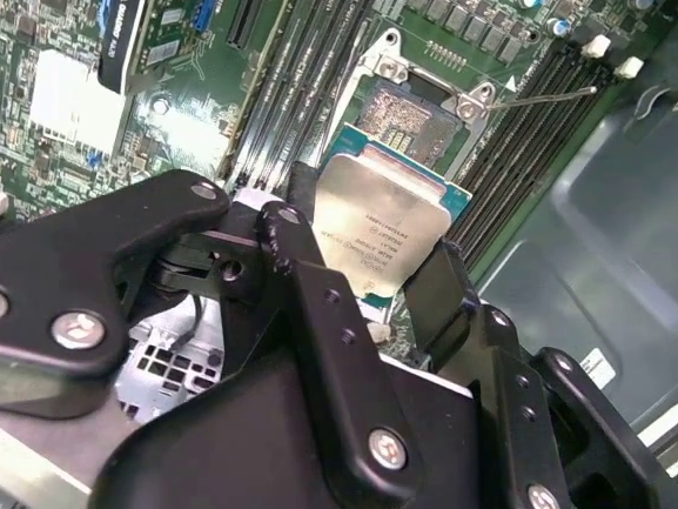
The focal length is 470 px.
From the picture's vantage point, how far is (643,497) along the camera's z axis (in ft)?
0.277

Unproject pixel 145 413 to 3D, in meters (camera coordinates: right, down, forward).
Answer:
(-0.122, 0.100, 0.292)

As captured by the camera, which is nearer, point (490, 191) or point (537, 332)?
point (537, 332)

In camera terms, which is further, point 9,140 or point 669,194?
point 9,140

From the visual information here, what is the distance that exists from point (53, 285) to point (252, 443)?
3.5cm

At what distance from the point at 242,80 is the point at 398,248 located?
5.74 inches

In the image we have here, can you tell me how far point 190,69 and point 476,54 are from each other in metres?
0.146

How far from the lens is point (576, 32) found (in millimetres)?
211

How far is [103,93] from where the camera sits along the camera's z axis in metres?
0.235

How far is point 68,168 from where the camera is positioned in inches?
10.47

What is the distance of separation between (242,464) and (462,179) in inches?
9.15

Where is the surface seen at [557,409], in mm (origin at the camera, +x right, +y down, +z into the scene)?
(50, 35, 106)

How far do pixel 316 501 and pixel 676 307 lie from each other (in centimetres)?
16.4

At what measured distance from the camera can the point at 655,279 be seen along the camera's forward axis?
0.592 ft

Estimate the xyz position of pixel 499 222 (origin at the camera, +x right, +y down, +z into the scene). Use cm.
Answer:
(9.5, -1.9, 27.5)

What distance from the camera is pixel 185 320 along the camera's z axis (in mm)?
335

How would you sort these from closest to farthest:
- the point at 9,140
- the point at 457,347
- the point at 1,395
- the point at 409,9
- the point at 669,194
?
1. the point at 1,395
2. the point at 457,347
3. the point at 669,194
4. the point at 409,9
5. the point at 9,140

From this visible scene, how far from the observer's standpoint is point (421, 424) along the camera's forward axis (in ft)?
0.258

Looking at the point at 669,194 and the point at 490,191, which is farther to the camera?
the point at 490,191

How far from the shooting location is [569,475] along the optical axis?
99 mm

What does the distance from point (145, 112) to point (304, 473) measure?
9.36 inches

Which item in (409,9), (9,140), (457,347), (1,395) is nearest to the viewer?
(1,395)

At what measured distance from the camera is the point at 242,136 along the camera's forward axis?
0.253m
